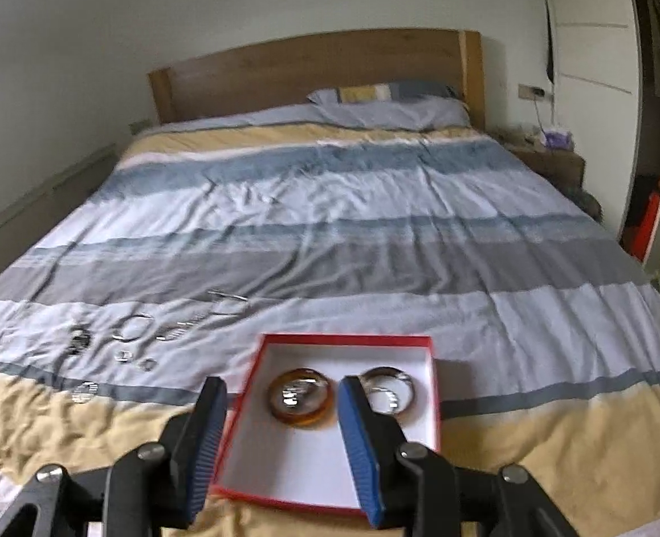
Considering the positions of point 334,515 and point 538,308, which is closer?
point 334,515

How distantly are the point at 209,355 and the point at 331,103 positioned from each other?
1.513 meters

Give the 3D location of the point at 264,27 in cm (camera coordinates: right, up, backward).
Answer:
(-30.1, 131.0, -154.0)

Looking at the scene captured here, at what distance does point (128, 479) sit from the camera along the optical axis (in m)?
0.058

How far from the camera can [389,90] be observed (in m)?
1.586

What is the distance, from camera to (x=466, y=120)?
1.441 meters

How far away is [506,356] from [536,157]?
1487 millimetres

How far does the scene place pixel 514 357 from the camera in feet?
1.272

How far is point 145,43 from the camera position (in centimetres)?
156.7

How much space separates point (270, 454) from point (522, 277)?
46.0 cm

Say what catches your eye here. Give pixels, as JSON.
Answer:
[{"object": "amber bangle", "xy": [302, 398]}, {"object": "silver bangle", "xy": [387, 389]}, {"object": "thin silver hoop", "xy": [134, 329]}, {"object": "small ring", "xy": [148, 364]}]

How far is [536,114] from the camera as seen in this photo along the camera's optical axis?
164.8cm

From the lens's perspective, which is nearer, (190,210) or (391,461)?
(391,461)

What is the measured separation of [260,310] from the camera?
0.515 metres

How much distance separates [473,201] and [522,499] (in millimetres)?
798

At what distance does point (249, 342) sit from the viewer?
1.520 feet

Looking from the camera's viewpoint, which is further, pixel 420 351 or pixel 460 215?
pixel 460 215

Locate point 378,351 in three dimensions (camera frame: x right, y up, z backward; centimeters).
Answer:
(5.9, -9.8, -41.1)
